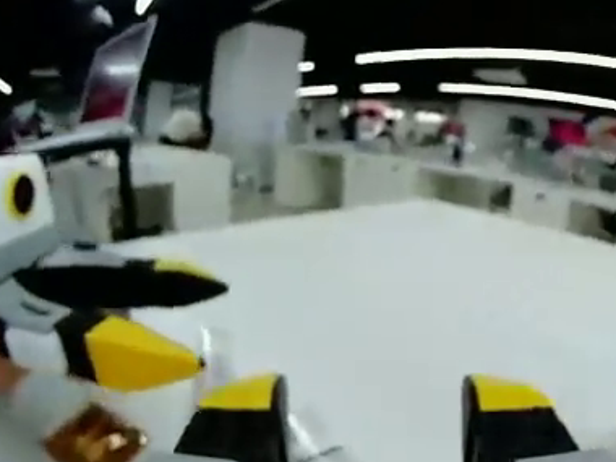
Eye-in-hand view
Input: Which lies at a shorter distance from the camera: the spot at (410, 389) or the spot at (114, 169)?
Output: spot at (410, 389)
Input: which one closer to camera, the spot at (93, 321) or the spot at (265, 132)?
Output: spot at (93, 321)
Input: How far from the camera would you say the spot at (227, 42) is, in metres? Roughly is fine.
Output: 4.1
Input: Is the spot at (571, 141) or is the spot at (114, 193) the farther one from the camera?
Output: spot at (571, 141)
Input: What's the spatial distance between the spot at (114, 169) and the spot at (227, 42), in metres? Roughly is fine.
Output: 3.4
